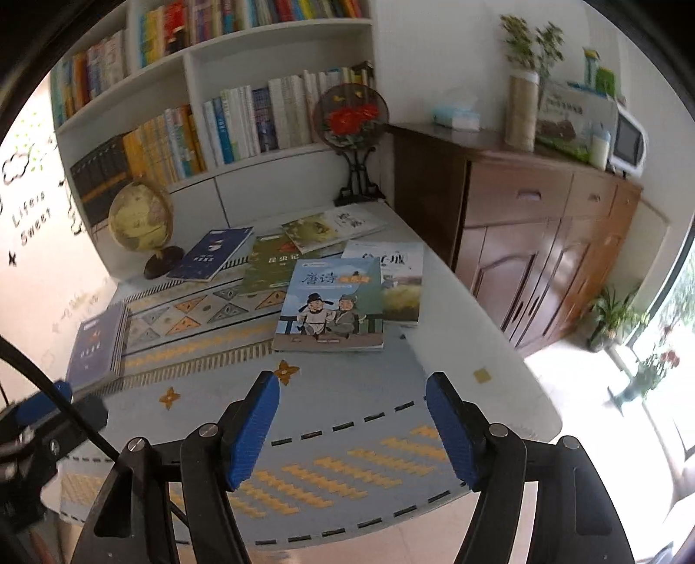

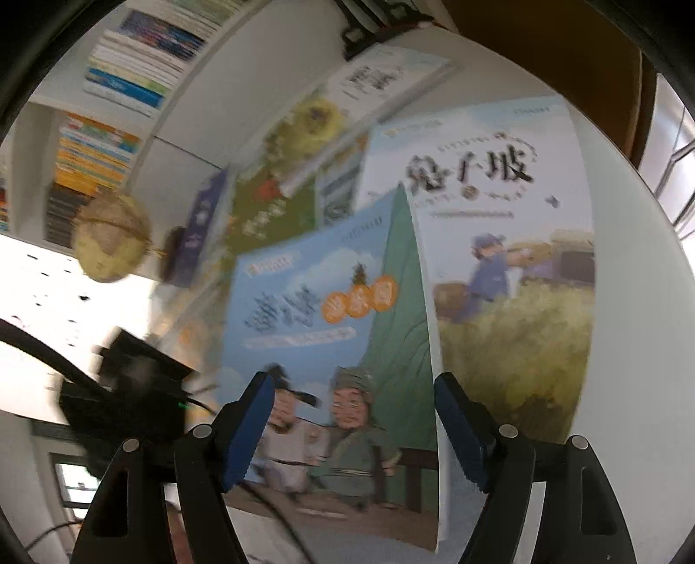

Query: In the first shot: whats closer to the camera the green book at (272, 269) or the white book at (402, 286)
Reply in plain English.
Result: Of the green book at (272, 269) and the white book at (402, 286), the lower depth value goes to the white book.
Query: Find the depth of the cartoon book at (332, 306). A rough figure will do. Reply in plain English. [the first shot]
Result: The distance from the camera to the cartoon book at (332, 306) comes out to 17 in.
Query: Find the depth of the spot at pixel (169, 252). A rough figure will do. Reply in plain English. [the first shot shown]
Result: The depth of the spot at pixel (169, 252) is 25 in.
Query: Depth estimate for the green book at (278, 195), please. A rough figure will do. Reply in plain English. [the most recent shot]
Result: The depth of the green book at (278, 195) is 10 in.
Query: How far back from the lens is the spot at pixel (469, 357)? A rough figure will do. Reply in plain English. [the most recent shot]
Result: The distance between the lens and the spot at pixel (469, 357) is 5 in.
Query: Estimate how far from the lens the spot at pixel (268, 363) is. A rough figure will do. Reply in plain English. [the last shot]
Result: The spot at pixel (268, 363) appears at a camera distance of 8 in.
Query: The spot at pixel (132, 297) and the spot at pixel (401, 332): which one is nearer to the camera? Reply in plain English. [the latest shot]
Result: For the spot at pixel (132, 297) versus the spot at pixel (401, 332), closer to the camera is the spot at pixel (401, 332).
